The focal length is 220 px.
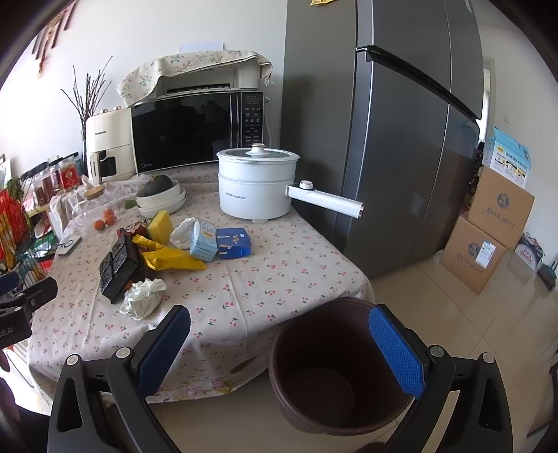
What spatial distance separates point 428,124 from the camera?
492mm

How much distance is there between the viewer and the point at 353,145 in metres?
0.51

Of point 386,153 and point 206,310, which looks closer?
point 206,310

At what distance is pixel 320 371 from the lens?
511 mm

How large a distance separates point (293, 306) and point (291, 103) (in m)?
0.83

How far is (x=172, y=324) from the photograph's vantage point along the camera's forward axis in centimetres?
8.8

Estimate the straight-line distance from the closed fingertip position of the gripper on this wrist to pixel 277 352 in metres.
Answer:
0.21

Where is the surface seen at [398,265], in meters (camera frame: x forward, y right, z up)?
(0.852, 0.526, -0.089)

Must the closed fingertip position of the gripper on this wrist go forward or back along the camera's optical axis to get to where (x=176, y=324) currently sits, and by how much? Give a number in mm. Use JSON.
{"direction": "back", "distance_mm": 37}

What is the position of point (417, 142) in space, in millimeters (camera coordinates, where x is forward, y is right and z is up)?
(517, 429, 322)

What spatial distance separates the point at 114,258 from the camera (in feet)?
1.07

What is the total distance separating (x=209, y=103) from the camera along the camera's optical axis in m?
0.55

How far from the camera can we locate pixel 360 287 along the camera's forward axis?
393 mm

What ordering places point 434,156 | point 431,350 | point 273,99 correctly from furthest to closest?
1. point 273,99
2. point 434,156
3. point 431,350

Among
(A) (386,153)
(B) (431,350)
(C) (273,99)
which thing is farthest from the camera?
(C) (273,99)

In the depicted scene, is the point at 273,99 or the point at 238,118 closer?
the point at 238,118

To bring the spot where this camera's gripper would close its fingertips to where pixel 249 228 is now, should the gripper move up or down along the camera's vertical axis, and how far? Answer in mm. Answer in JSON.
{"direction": "up", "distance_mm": 80}

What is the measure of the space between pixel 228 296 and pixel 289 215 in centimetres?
36.5

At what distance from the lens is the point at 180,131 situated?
567mm

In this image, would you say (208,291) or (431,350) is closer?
(431,350)

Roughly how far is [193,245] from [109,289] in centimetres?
19.1

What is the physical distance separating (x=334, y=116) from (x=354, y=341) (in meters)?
0.61

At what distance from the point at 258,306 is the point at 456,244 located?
43.20 inches

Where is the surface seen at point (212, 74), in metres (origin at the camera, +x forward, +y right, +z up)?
(0.534, -0.231, 0.586)

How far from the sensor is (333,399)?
0.44 m

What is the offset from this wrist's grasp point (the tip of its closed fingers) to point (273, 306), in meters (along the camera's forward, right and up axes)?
(0.205, -0.013, -0.062)

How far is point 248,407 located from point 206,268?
375 millimetres
